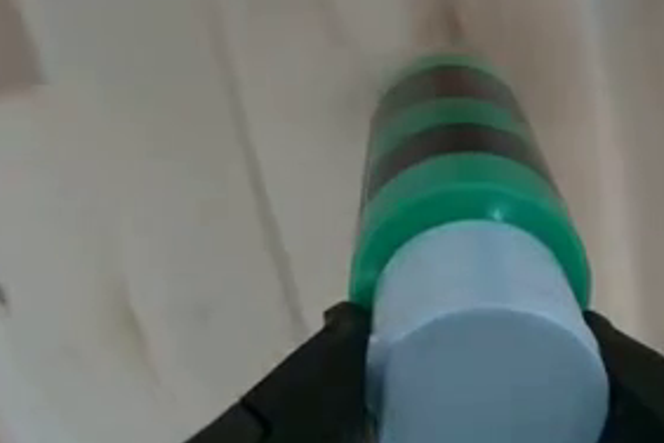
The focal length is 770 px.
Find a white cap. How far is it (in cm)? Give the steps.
Position in the image: (483, 359)
Edges: (368, 360), (599, 360)
Size in the image = 599 - 368 = 231 px
Real size ≈ 2.5 cm
Depth = focal length · real size / size in the image = 770 · 2.5 / 231 = 8.3 cm
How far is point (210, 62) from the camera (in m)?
0.182
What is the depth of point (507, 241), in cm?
9.5
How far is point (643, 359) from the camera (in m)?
0.086
